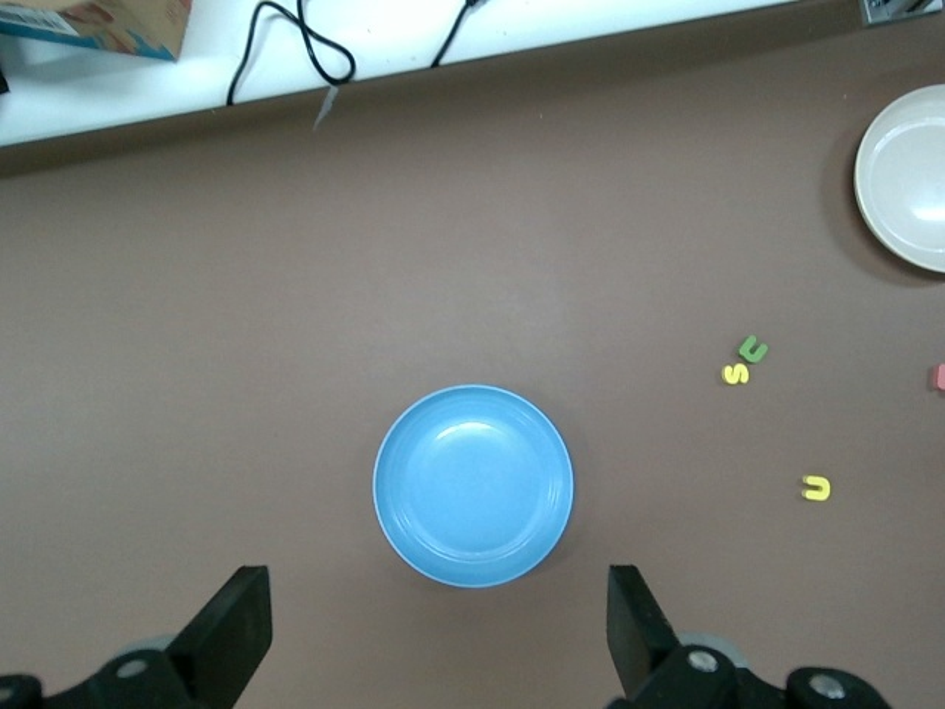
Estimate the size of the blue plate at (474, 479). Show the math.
Real span ≈ 19.7 cm
Edges: (473, 386), (473, 587)
Apparent span = 587 - 386 = 201 px
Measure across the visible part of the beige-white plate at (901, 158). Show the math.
Real span ≈ 16.7 cm
Edges: (899, 98), (899, 256)
Apparent span = 256 - 98 = 158 px
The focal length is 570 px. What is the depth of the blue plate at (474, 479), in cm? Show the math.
Distance = focal length × real span / apparent span = 570 × 19.7 / 201 = 55.9 cm
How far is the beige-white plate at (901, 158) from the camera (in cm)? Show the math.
Distance = focal length × real span / apparent span = 570 × 16.7 / 158 = 60.2 cm
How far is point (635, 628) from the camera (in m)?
0.122
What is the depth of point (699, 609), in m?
0.571
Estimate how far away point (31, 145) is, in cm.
63.0
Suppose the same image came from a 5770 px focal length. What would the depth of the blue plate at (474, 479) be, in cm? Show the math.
Distance = focal length × real span / apparent span = 5770 × 19.7 / 201 = 565.5 cm
